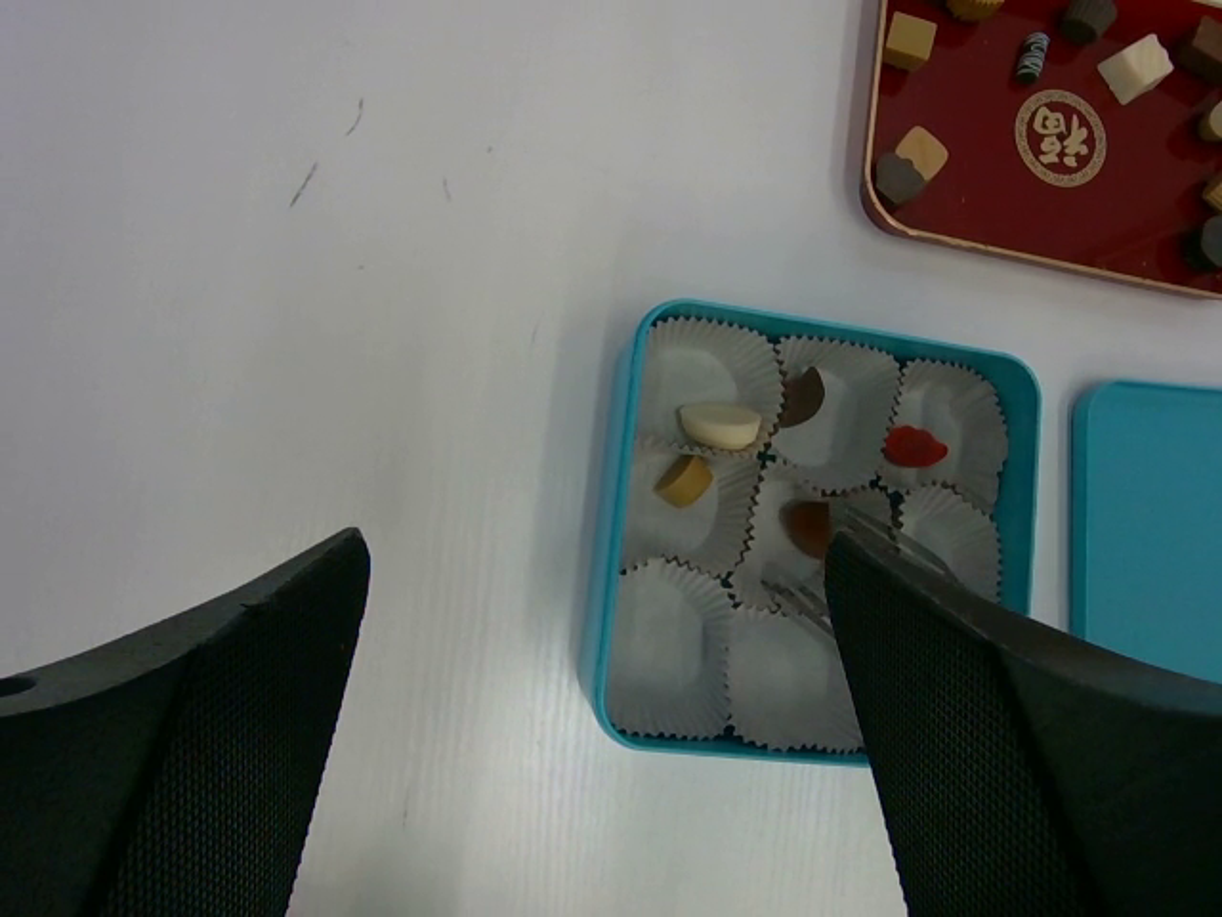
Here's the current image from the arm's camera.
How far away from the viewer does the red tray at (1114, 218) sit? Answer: Around 15.9 in.
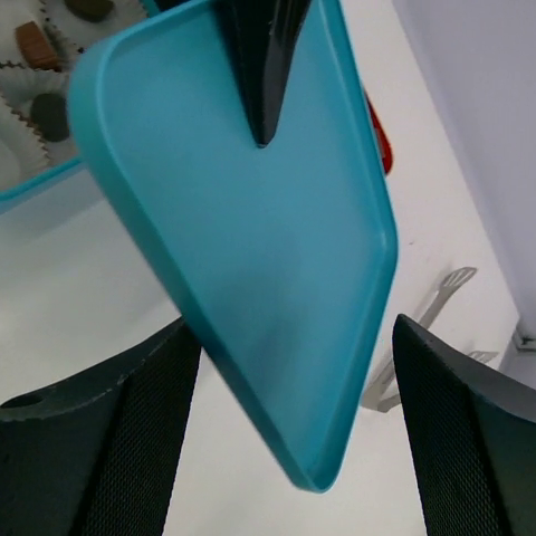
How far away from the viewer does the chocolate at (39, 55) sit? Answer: Around 10.7 in.
